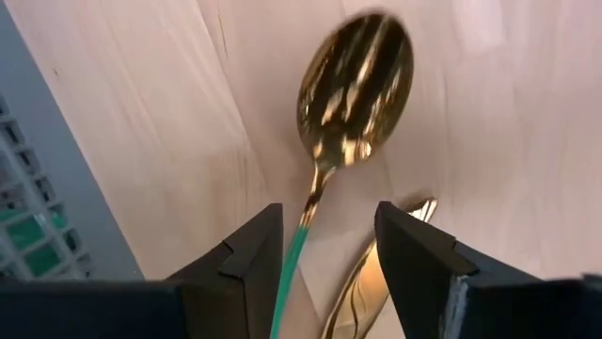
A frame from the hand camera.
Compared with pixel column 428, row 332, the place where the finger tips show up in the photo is higher.
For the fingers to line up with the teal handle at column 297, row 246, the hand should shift 1.1 cm left.
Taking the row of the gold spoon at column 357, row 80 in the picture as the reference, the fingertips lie below it.
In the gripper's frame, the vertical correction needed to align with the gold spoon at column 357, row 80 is 4.8 cm up.
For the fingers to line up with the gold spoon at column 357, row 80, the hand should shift 0.9 cm right.
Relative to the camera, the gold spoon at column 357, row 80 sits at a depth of 9.8 cm.
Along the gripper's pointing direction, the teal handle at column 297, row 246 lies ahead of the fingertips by 1.5 cm.
